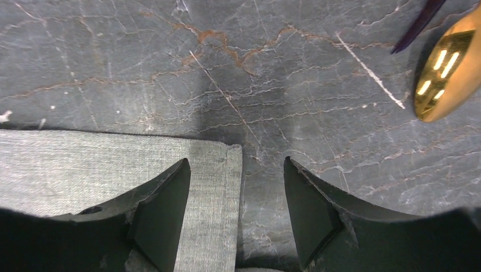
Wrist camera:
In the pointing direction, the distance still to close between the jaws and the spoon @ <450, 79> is 37 mm.
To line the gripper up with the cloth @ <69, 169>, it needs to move 109 mm to the left.
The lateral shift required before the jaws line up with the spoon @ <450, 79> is 128 mm to the right.
